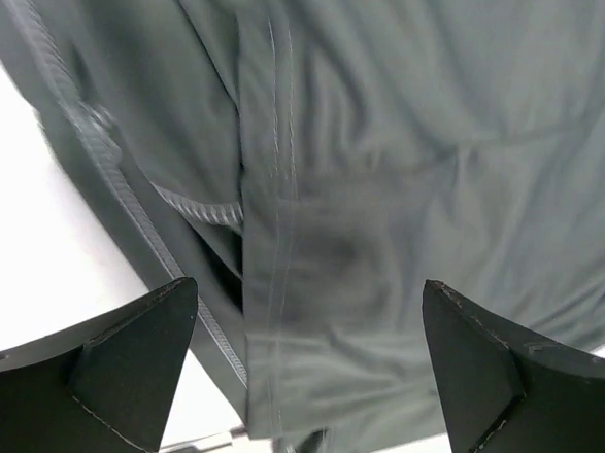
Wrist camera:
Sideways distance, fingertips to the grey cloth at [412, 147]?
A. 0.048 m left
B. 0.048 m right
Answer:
B
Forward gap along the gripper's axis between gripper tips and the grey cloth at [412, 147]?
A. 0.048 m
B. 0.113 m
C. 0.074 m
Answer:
C
